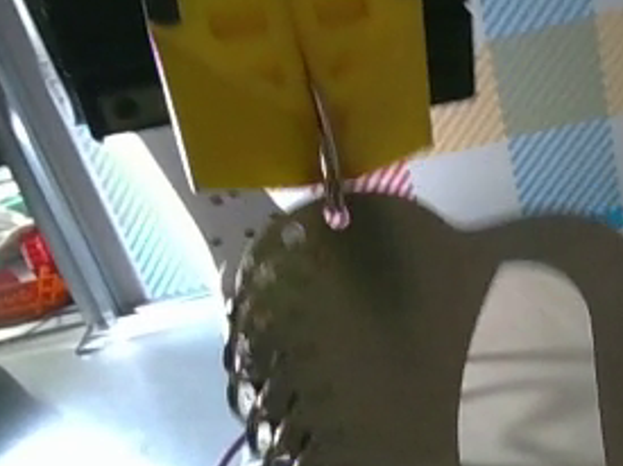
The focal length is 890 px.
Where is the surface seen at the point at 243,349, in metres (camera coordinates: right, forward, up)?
(-0.012, 0.165, -0.022)

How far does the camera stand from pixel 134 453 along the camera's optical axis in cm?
63.2

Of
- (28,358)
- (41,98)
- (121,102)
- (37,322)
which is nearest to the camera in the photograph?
(121,102)

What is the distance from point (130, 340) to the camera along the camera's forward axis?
783 millimetres

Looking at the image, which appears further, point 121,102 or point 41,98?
point 41,98

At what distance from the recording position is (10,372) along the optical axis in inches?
31.32

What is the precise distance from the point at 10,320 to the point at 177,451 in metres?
0.344

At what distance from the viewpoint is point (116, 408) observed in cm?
69.1

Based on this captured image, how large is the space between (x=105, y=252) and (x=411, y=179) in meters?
0.278

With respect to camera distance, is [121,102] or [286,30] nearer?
[286,30]

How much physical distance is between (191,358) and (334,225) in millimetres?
587

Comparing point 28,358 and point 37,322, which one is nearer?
point 28,358

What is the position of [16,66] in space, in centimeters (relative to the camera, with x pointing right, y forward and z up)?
(-23.1, 74.3, 13.1)

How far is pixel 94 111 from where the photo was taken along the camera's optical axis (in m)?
0.229

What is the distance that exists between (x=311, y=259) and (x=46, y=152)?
0.656 metres

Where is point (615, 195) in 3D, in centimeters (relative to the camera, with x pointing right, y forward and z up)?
(26.5, 75.7, 3.3)

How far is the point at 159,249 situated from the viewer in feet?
2.683

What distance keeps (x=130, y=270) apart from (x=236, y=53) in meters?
0.686

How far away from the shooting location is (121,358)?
0.759 meters

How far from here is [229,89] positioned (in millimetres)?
156

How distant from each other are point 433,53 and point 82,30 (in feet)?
0.274

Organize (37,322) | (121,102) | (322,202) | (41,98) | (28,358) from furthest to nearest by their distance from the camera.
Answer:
(37,322)
(28,358)
(41,98)
(121,102)
(322,202)

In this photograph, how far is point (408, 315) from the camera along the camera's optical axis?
16.2 cm
